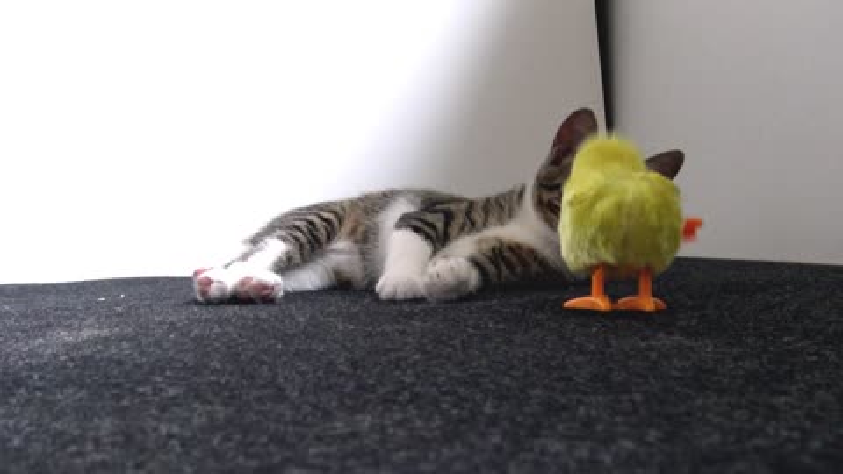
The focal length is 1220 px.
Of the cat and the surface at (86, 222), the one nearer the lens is the cat.
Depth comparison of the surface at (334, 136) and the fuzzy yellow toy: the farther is the surface at (334, 136).
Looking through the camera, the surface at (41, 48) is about 116 cm away.
